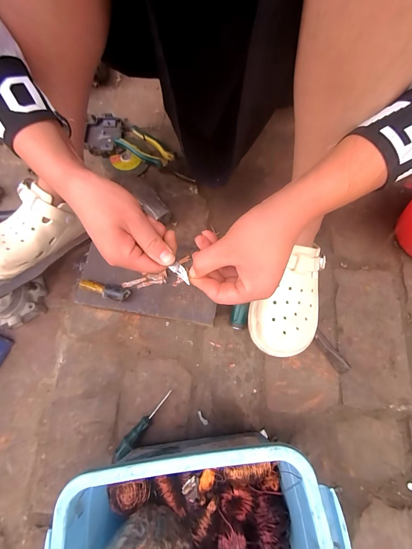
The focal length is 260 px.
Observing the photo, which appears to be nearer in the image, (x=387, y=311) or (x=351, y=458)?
(x=351, y=458)

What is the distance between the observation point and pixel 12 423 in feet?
1.377

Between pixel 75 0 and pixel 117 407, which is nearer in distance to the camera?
pixel 75 0

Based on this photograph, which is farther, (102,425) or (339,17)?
(102,425)

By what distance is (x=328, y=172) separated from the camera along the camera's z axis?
0.217m

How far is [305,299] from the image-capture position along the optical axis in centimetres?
39.7

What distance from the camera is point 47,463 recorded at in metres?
0.405

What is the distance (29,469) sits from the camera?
1.322 ft

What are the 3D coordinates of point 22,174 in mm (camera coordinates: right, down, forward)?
(-385, -209, 554)

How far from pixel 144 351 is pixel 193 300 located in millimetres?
133

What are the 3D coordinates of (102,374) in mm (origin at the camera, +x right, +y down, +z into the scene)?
(-172, 166, 441)

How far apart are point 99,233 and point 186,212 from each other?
297mm

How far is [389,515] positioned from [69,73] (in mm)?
696

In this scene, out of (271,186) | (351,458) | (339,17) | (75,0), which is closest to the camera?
(339,17)

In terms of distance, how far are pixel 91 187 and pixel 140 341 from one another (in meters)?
0.294

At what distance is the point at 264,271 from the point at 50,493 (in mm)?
466

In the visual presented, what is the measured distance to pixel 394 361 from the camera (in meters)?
0.436

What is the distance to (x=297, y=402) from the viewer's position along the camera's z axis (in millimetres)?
430

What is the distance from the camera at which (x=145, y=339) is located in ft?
1.511

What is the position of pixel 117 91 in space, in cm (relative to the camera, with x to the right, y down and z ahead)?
(-20.6, -42.6, 61.4)

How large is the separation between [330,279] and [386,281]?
0.323 ft

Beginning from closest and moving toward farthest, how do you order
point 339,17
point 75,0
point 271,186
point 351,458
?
point 339,17, point 75,0, point 351,458, point 271,186

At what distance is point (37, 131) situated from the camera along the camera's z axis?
24.2 cm
